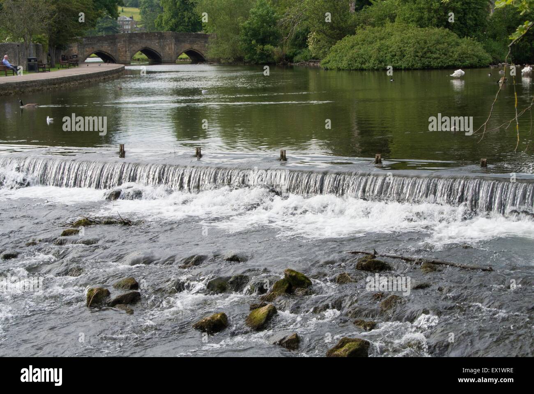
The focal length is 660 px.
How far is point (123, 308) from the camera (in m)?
11.10
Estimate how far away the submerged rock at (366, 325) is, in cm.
1004.7
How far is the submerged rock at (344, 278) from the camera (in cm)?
1174.2
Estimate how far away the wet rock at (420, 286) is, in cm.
1129.7
